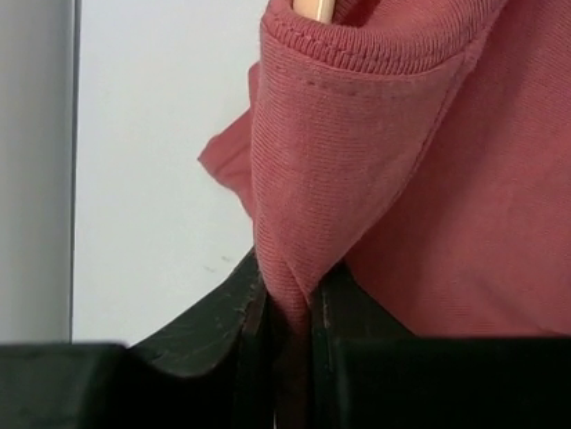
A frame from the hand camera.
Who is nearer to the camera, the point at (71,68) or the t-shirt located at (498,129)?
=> the t-shirt located at (498,129)
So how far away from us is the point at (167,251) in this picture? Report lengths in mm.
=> 481 millimetres
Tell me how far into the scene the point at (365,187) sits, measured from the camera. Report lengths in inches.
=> 4 inches
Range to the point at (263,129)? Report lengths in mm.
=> 102 millimetres
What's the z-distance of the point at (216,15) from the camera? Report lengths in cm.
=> 40 centimetres
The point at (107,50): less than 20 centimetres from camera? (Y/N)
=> N
